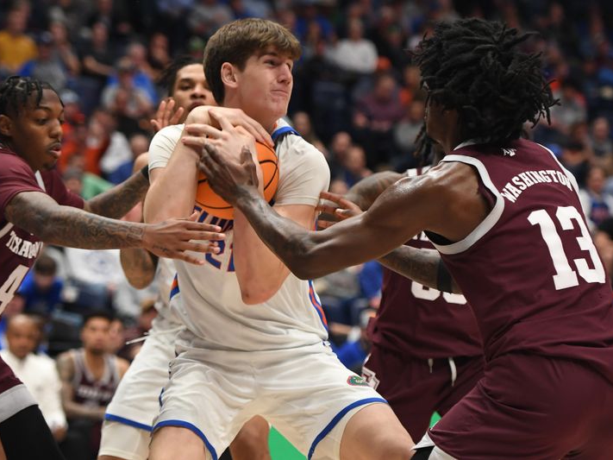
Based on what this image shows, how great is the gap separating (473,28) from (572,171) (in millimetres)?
11667

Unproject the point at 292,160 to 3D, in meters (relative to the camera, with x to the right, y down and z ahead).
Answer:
(-0.06, -0.30, 4.21)

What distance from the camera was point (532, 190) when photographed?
3.37 m

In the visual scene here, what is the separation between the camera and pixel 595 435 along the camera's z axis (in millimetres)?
3288

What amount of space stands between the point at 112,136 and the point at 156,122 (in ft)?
26.2

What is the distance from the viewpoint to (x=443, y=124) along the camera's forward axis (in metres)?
3.61

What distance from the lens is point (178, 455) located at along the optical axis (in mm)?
3810

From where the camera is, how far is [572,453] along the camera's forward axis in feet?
11.1

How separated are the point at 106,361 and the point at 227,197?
5624 millimetres

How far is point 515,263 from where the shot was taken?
328cm

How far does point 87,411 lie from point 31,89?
15.3 feet

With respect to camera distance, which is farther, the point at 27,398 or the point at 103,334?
the point at 103,334

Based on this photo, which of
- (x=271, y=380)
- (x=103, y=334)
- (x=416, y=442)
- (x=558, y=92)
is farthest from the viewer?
(x=558, y=92)

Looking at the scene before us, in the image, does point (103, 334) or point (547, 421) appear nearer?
point (547, 421)

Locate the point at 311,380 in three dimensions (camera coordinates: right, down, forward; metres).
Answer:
(0.02, 0.64, 4.14)

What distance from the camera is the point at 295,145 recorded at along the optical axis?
168 inches

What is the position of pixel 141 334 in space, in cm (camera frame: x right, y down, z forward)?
(-162, 102, 947)

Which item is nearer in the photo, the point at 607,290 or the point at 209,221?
the point at 607,290

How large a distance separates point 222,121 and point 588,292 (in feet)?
5.28

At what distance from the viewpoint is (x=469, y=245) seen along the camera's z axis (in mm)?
3360

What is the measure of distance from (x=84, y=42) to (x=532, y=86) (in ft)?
39.1

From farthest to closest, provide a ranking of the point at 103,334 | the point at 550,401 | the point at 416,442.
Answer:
1. the point at 103,334
2. the point at 416,442
3. the point at 550,401

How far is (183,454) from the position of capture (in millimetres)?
3818
